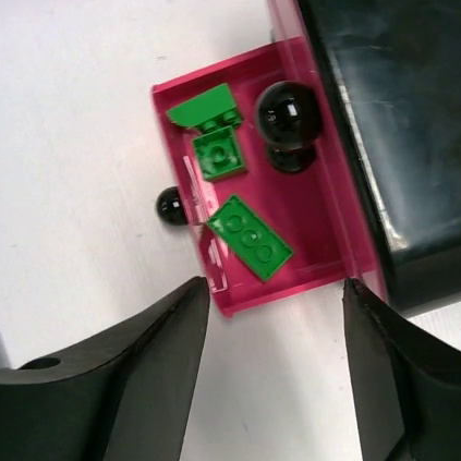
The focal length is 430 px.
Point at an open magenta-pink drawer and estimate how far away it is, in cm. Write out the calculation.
Pixel: (311, 207)
Edges: (219, 62), (296, 293)
Size in pixels = √((296 − 219)² + (293 − 62)²) = 243 px
Actual size ≈ 17.2 cm
Distance = focal length × actual size ÷ size in pixels = 430 × 17.2 ÷ 243 = 30.4 cm
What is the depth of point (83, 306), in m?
0.337
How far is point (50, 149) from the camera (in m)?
0.341
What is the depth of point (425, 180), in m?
0.154
